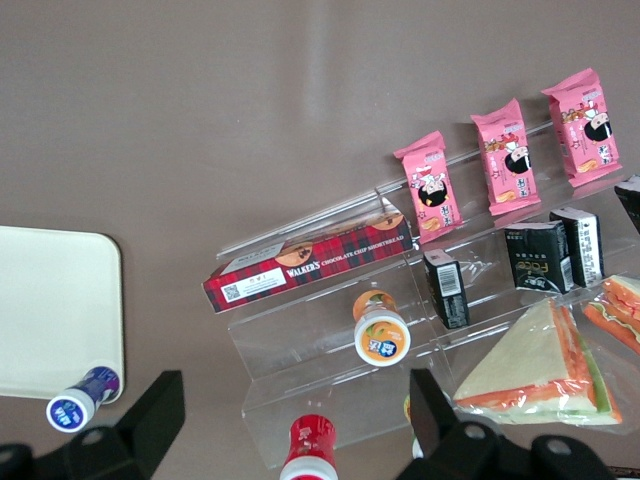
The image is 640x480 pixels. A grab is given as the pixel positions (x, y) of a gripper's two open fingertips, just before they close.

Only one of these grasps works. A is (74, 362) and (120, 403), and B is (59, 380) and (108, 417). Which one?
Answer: B

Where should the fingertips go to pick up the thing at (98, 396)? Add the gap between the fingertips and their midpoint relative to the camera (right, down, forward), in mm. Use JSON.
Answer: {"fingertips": [[61, 382], [101, 419]], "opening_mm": 76, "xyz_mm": [-341, 225, 536]}

